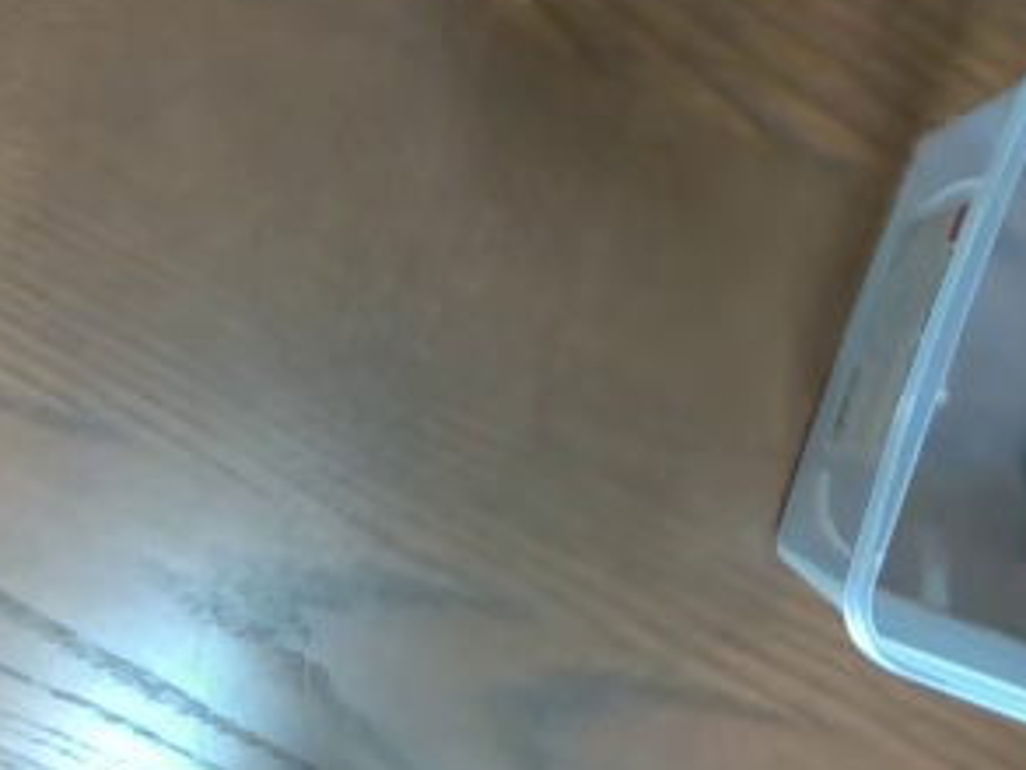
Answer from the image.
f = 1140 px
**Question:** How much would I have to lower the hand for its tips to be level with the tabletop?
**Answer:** 29.1 cm.

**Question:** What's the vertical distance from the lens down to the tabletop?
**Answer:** 38.5 cm.

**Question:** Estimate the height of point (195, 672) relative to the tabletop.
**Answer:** 0.0 cm.

